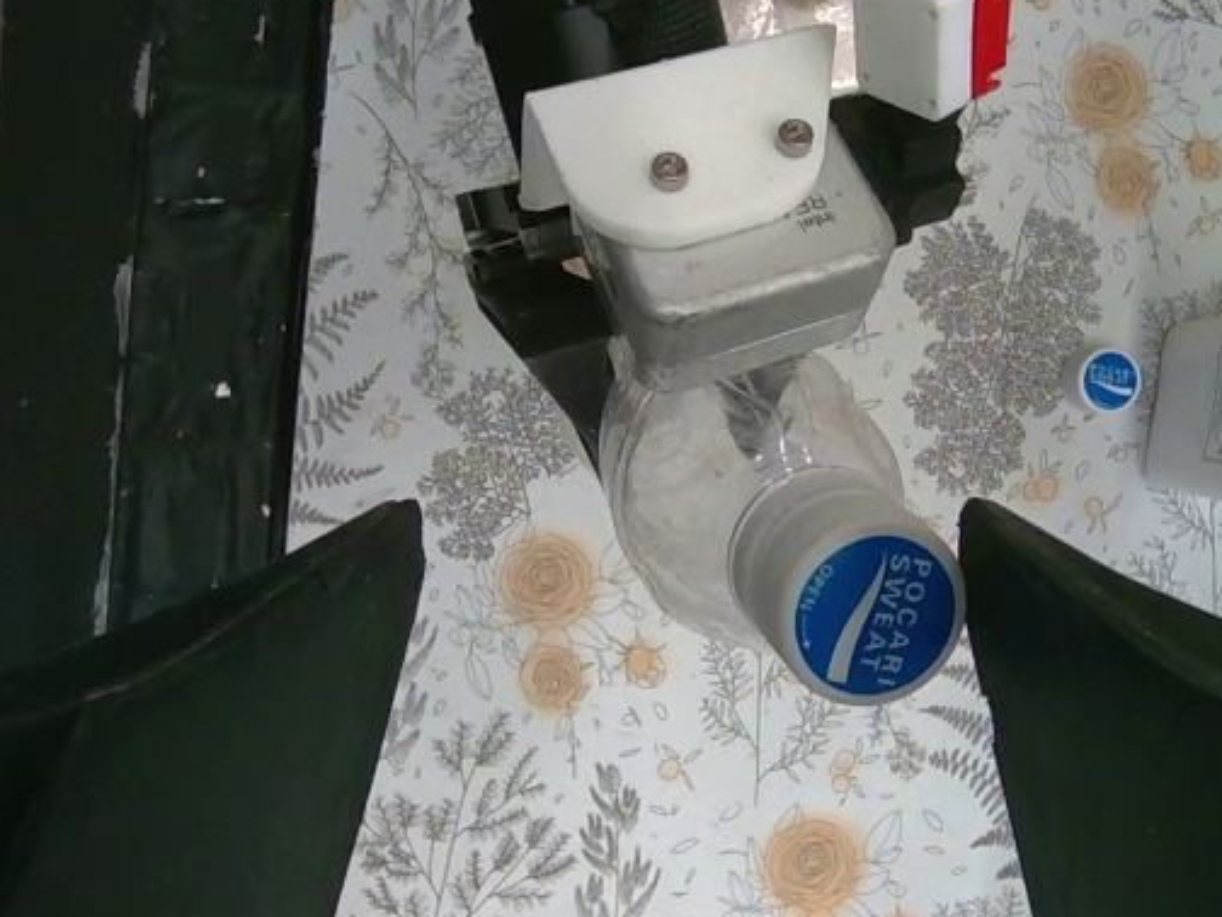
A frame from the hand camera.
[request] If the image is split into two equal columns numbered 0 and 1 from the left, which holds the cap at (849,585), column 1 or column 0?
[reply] column 1
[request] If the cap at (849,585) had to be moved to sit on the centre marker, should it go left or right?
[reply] left
